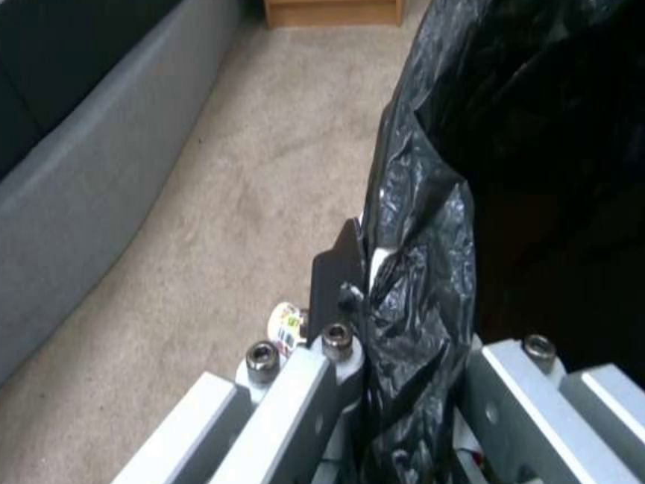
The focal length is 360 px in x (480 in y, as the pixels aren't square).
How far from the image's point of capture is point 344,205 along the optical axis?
2.142 feet

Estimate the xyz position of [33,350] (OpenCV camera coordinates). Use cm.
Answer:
(-44.9, 12.6, 55.8)

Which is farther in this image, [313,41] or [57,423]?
[313,41]

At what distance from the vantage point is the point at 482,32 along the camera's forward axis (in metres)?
0.125

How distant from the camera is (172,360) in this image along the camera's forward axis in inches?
20.53

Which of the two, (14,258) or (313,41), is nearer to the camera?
(14,258)

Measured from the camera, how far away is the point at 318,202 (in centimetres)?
66.4

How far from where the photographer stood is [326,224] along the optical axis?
632 mm

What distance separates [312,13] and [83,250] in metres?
0.793

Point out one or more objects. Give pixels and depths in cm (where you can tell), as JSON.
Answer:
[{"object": "small labelled bottle cap", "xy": [288, 327], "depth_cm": 46.8}, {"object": "black liner", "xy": [414, 278]}]

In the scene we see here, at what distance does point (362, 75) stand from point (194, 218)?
1.583 feet

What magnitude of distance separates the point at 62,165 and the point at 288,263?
0.346 meters

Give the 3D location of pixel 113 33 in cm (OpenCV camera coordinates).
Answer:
(-35.3, -26.4, 61.5)

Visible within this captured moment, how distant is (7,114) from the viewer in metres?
0.472

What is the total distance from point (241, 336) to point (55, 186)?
31.1cm

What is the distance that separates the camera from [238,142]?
80.7 centimetres

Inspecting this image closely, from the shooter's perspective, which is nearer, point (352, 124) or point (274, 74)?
point (352, 124)

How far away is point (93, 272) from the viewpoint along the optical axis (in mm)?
610
